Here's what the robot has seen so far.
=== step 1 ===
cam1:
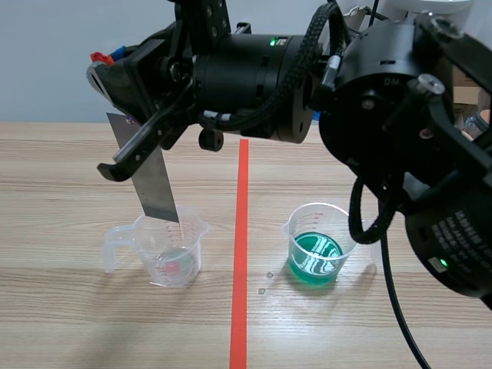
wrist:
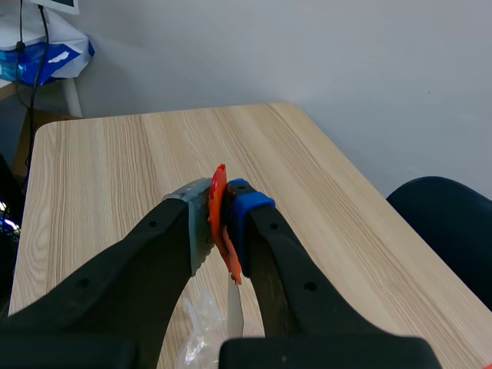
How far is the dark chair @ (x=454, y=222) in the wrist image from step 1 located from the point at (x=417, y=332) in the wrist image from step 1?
From the dark chair @ (x=454, y=222) in the wrist image from step 1 to the point at (x=417, y=332) in the wrist image from step 1 it is 0.211 metres.
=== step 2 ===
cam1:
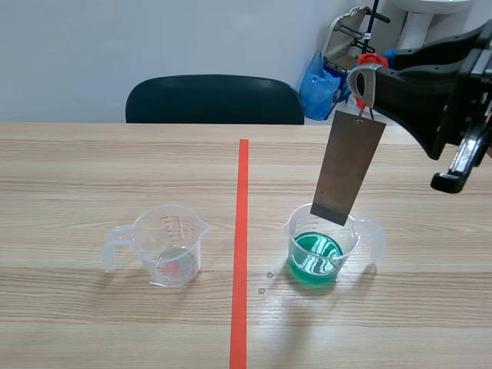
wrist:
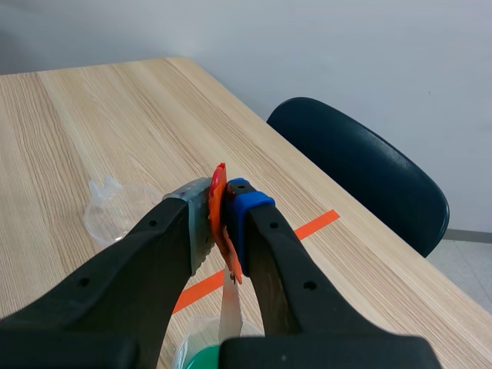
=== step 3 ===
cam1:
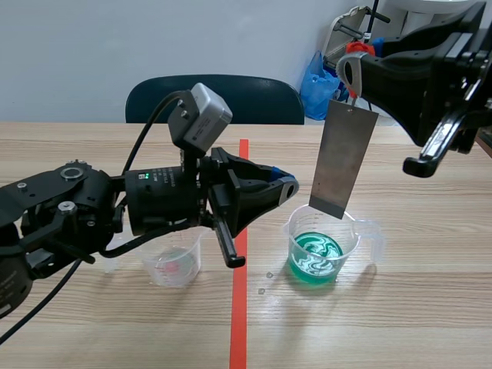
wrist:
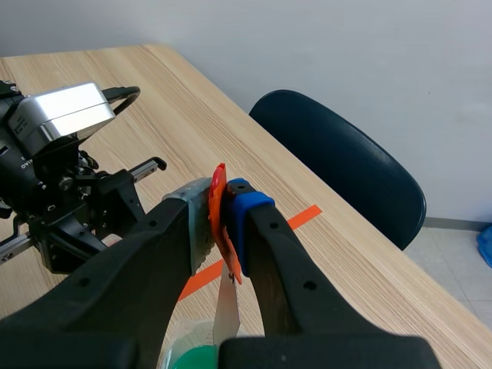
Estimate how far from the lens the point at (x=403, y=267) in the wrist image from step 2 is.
The photo places the point at (x=403, y=267) in the wrist image from step 2 at a depth of 0.479 metres.
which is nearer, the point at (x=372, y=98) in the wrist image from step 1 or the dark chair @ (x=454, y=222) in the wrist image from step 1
Of the point at (x=372, y=98) in the wrist image from step 1 and the dark chair @ (x=454, y=222) in the wrist image from step 1, the one in front from the camera's view is the dark chair @ (x=454, y=222) in the wrist image from step 1.
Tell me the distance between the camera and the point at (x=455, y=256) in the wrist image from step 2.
Relative to the camera, the point at (x=455, y=256) in the wrist image from step 2 sits at a depth of 1.479 metres.
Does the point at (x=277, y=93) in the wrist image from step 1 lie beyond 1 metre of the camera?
no
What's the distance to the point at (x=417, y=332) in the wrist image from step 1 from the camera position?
The distance from the camera to the point at (x=417, y=332) in the wrist image from step 1 is 0.388 metres.
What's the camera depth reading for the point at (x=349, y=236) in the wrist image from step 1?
Judging by eye, the point at (x=349, y=236) in the wrist image from step 1 is 0.491 metres from the camera.
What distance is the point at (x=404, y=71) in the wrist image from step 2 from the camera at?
Along the camera's viewing axis, the point at (x=404, y=71) in the wrist image from step 2 is 0.913 metres out.
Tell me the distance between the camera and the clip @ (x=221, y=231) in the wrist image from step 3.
The camera is separated from the clip @ (x=221, y=231) in the wrist image from step 3 by 0.119 metres.
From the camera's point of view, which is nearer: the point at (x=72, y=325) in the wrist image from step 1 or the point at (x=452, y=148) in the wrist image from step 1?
Of the point at (x=72, y=325) in the wrist image from step 1 and the point at (x=452, y=148) in the wrist image from step 1, the camera is closer to the point at (x=72, y=325) in the wrist image from step 1.
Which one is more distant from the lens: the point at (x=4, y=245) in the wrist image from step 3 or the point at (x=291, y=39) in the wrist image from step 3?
Of the point at (x=4, y=245) in the wrist image from step 3 and the point at (x=291, y=39) in the wrist image from step 3, the one farther from the camera is the point at (x=291, y=39) in the wrist image from step 3.
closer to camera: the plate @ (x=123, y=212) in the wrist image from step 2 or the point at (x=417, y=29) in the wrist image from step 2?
Of the plate @ (x=123, y=212) in the wrist image from step 2 and the point at (x=417, y=29) in the wrist image from step 2, the camera is closer to the plate @ (x=123, y=212) in the wrist image from step 2.
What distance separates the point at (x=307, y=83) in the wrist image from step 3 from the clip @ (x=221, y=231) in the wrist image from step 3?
The real-world distance between the point at (x=307, y=83) in the wrist image from step 3 and the clip @ (x=221, y=231) in the wrist image from step 3 is approximately 0.922 metres.
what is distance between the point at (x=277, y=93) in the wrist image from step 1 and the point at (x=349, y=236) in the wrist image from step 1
Going straight from the point at (x=277, y=93) in the wrist image from step 1 to the point at (x=349, y=236) in the wrist image from step 1 covers 0.438 metres.
